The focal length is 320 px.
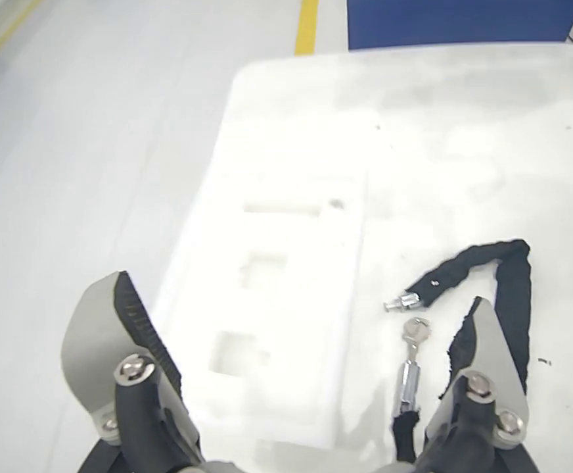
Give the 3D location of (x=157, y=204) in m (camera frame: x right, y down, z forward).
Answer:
(-0.514, -0.126, 1.318)

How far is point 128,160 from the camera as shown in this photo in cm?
149.3

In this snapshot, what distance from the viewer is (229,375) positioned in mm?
280

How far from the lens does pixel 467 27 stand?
1.875 feet

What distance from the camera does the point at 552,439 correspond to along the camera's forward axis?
8.82 inches

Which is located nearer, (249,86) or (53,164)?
(249,86)

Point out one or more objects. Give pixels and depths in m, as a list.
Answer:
- small silver key (416, 331): 0.300 m

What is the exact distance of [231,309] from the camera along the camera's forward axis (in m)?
0.318

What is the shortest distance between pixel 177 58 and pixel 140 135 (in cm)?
59.0

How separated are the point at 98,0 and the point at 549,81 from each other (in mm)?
3132

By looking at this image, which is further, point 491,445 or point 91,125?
point 91,125

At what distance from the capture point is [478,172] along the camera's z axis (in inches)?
15.51

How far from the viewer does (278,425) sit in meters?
0.243

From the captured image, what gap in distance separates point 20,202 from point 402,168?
173.2 cm

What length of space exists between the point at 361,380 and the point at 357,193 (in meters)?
0.204

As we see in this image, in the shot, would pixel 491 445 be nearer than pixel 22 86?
Yes

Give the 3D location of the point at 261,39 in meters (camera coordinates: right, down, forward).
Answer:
(-0.128, -1.045, 1.818)

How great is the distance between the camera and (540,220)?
0.342m
